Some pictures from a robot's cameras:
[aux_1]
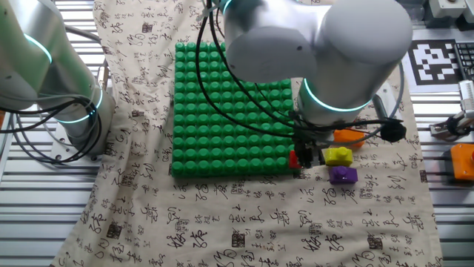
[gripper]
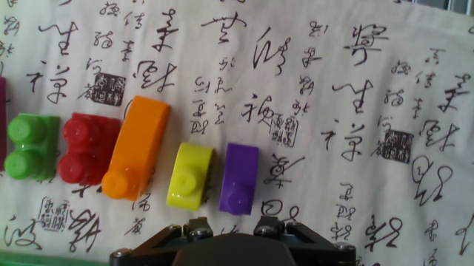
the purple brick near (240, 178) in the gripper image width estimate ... 1 inch
